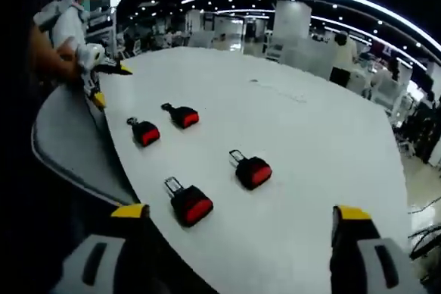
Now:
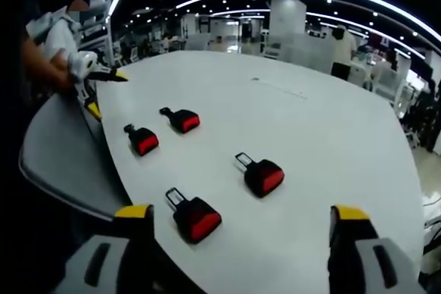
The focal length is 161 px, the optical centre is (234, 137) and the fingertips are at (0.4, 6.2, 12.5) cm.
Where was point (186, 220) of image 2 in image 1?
[182, 206]
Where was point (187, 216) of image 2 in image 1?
[183, 202]
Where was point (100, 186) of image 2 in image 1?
[105, 171]
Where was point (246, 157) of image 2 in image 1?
[239, 154]
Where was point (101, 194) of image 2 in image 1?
[106, 179]
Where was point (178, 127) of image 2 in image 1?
[179, 123]
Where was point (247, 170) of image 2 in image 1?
[239, 164]
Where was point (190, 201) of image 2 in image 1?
[187, 188]
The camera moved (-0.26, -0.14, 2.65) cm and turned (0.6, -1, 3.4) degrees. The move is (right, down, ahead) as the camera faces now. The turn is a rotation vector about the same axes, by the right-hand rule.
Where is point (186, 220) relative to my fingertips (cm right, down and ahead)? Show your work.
In image 1: (182, 206)
Lens distortion: too large to triangulate
Depth by eye ≈ 16.9 cm
Right of the camera ≈ -5.8 cm
Down from the camera ≈ 10.0 cm
From the fingertips = (right, down, depth) − fingertips = (-5.8, 10.0, 16.9) − (0.4, 6.2, 12.5) = (-6.2, 3.8, 4.4) cm
If I closed now, would that point be between the fingertips? no
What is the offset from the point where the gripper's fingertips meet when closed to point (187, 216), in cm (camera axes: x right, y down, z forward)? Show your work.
In image 1: (183, 202)
Lens distortion: too large to triangulate
Depth by eye ≈ 17.3 cm
Right of the camera ≈ -5.6 cm
Down from the camera ≈ 9.6 cm
From the fingertips = (right, down, depth) − fingertips = (-5.6, 9.6, 17.3) − (0.4, 6.2, 12.5) = (-6.0, 3.4, 4.8) cm
If I closed now, would that point be between the fingertips? no
